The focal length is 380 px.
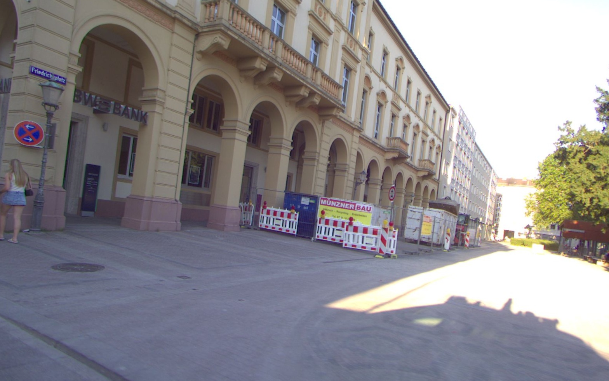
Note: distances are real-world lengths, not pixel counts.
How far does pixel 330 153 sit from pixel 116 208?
13986 millimetres

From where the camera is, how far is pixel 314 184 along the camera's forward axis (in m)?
21.7

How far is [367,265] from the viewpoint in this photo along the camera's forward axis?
10925 mm

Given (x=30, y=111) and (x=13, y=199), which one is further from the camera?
(x=30, y=111)

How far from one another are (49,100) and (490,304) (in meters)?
11.0

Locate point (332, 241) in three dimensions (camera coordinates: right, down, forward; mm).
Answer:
(1298, 2276, 17618)

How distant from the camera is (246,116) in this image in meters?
16.6

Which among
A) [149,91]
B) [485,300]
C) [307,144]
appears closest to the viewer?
[485,300]

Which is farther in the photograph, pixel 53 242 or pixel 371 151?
pixel 371 151

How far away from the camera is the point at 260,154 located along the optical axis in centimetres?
2391

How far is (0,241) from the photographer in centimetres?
799

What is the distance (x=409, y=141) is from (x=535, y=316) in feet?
105

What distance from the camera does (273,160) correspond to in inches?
754

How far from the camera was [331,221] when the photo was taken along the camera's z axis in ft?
53.8

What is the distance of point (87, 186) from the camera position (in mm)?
15169

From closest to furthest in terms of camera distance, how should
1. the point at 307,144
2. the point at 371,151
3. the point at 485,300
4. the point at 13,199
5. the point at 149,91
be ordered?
the point at 485,300
the point at 13,199
the point at 149,91
the point at 307,144
the point at 371,151

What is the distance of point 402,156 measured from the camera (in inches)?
1316

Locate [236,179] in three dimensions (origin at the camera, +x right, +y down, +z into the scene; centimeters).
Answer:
(-287, -45, 1642)

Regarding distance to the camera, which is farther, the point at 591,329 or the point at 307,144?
the point at 307,144

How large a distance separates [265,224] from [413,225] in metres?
13.2

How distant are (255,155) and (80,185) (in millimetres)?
10268

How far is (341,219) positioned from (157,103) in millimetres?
8167

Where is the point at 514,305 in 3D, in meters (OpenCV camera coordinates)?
(4.13, 2.17, 7.23)
